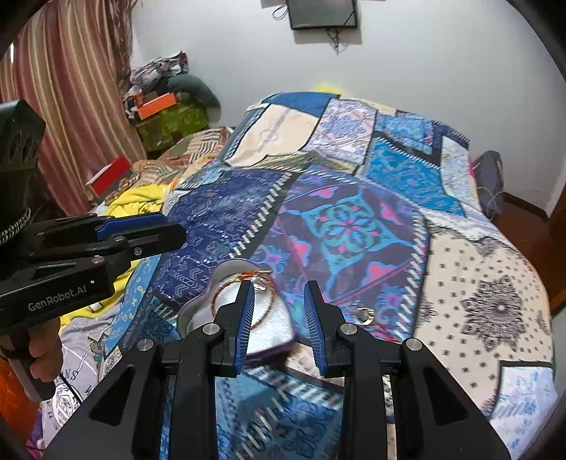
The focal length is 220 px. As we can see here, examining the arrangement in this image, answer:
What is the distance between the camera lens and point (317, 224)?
259mm

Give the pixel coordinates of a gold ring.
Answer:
(364,314)

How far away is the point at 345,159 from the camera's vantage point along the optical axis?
490mm

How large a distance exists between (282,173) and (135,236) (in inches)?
10.20

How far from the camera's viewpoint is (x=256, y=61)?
3.755 feet

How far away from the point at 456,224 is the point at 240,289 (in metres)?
0.36

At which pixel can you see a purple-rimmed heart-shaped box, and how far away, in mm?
(226, 265), 211 mm

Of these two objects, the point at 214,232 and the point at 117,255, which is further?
the point at 214,232

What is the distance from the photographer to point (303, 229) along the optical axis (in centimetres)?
26.3

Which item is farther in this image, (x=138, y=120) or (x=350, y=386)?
(x=138, y=120)

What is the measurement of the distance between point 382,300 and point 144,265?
0.32 meters

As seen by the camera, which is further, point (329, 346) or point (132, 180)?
point (132, 180)

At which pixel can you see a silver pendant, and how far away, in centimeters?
[260,283], 19.9 centimeters

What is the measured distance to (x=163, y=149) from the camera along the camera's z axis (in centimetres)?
146.5

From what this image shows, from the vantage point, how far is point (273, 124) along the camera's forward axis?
58.7 centimetres

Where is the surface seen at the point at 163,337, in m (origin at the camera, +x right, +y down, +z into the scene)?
(-0.113, 0.104, 0.182)

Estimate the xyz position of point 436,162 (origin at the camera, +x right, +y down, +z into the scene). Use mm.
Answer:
(463, -207, 479)

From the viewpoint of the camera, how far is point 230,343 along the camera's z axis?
72 mm

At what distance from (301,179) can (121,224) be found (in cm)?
24.4

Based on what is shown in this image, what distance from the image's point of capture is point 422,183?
0.44 meters

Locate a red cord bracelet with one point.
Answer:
(216, 297)
